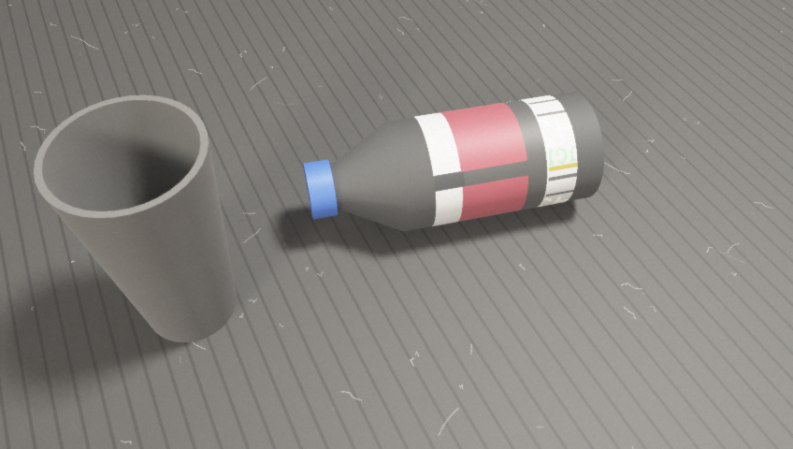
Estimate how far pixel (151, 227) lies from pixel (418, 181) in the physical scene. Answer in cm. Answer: 13.4
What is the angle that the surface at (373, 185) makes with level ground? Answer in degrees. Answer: 54
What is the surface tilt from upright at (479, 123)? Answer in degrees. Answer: 89
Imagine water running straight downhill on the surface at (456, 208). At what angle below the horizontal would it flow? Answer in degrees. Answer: 87
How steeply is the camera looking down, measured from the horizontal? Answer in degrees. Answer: 52
